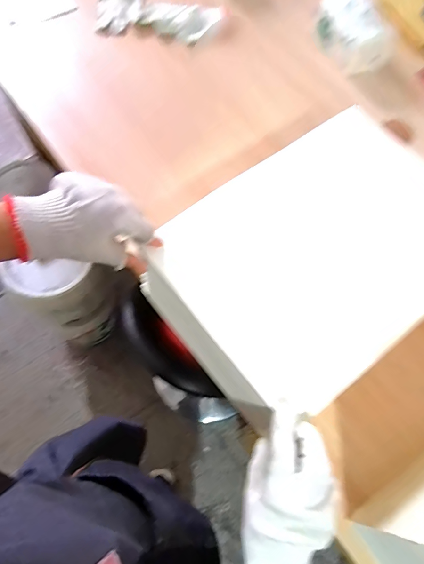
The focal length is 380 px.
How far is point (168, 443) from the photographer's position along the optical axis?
1263mm

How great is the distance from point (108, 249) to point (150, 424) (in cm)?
105.9

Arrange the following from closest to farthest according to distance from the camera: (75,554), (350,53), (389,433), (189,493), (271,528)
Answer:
(75,554) → (271,528) → (389,433) → (350,53) → (189,493)

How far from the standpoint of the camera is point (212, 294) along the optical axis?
0.45m

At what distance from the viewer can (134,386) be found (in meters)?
1.33

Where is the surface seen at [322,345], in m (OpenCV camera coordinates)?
(0.128, 0.076, 0.438)

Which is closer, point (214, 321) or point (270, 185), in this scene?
point (214, 321)

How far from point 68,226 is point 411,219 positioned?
1.393ft

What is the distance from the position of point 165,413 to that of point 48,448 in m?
0.86

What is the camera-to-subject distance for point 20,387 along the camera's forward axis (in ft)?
4.27

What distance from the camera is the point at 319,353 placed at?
0.43 meters

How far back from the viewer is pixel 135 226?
0.39 meters

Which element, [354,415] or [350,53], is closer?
[354,415]

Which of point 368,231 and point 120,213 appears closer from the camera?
point 120,213

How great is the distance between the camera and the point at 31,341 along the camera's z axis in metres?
1.36

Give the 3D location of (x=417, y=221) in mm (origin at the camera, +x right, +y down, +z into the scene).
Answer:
(267, -77, 509)

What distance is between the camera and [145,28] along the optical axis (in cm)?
85.7

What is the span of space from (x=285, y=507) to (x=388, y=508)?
0.17 meters

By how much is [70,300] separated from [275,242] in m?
0.72

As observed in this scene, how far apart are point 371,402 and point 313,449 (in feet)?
1.22

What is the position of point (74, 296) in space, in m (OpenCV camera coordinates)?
(-0.374, 0.041, 1.013)

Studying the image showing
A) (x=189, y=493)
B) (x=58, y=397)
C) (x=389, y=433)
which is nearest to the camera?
(x=389, y=433)

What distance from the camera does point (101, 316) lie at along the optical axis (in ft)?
3.98
